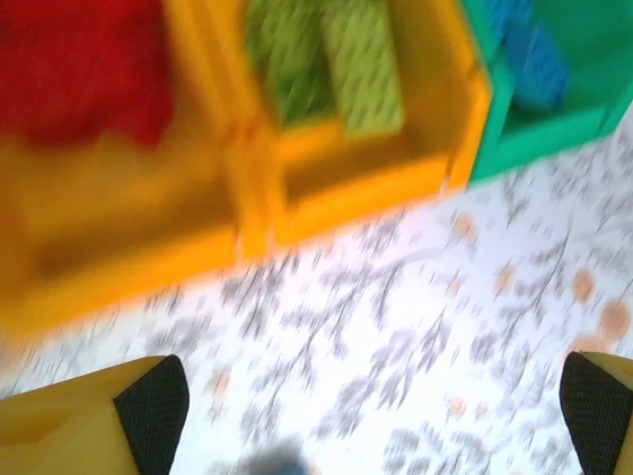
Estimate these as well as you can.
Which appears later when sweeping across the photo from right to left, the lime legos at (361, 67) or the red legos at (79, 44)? the red legos
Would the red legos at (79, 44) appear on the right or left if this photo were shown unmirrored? left
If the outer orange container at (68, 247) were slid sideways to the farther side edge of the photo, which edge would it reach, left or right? right
